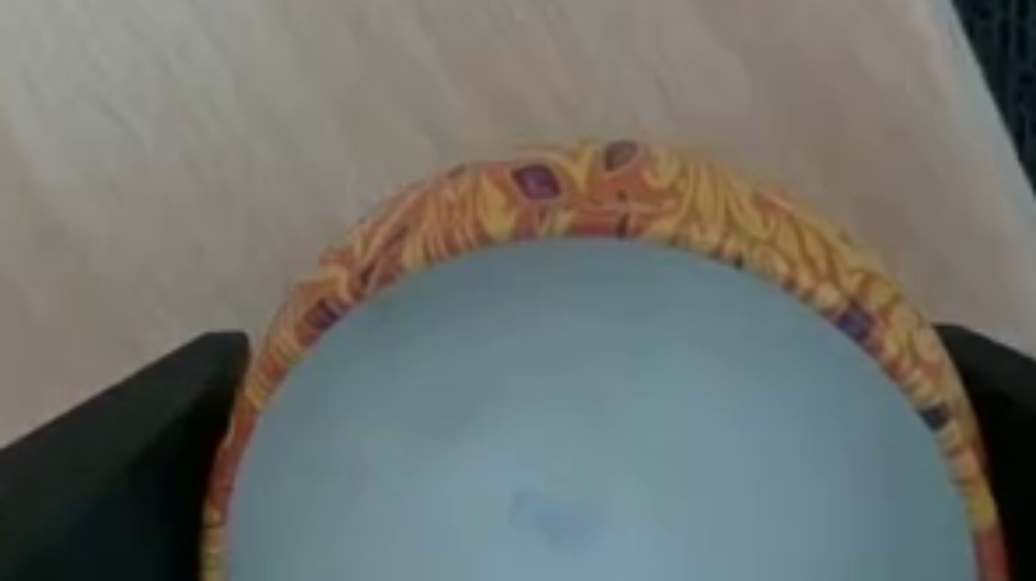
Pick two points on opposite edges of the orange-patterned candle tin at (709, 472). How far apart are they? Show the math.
True size ≈ 5.5 cm
Edges: (211, 472), (985, 472)
Size in pixels = 985 - 211 = 774 px
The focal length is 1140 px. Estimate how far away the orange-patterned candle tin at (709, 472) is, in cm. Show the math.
Distance from the camera = focal length * true size / size in pixels = 1140 * 5.5 / 774 = 8.1 cm
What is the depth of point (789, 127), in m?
0.113
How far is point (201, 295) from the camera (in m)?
0.112
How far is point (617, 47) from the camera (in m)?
0.110
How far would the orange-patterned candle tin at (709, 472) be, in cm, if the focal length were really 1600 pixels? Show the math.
Distance from the camera = focal length * true size / size in pixels = 1600 * 5.5 / 774 = 11.4 cm
